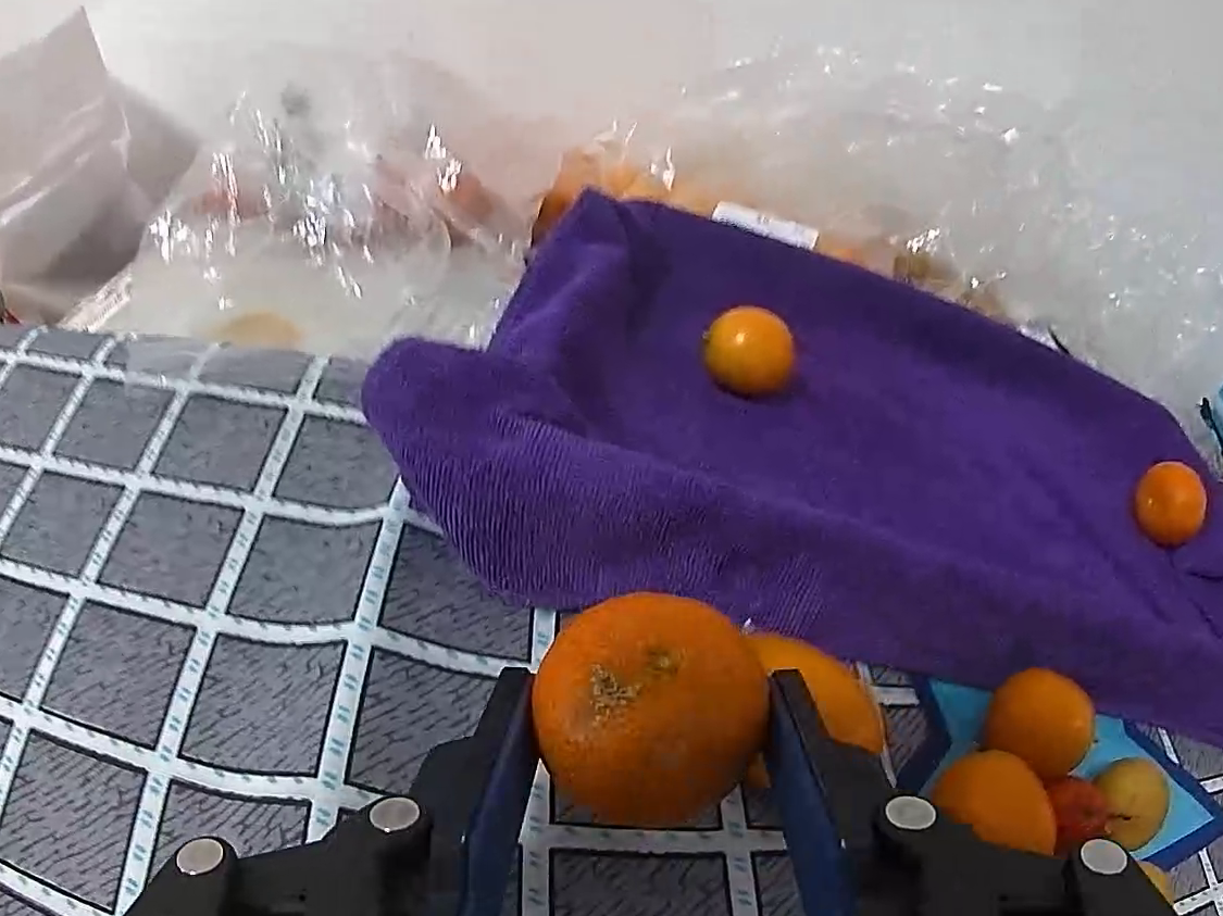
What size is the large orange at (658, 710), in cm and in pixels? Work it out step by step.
Actual size ~ 3.8 cm
Endpoints: (533, 710), (766, 710)
Size in pixels = 766 - 533 = 233 px
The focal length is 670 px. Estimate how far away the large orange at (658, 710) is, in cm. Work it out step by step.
Distance from the camera = focal length * actual size / size in pixels = 670 * 3.8 / 233 = 10.9 cm
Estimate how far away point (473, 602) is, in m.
0.158
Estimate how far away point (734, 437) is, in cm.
22.5
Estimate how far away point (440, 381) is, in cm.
14.7
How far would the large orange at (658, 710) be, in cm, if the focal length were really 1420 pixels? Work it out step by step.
Distance from the camera = focal length * actual size / size in pixels = 1420 * 3.8 / 233 = 23.2 cm
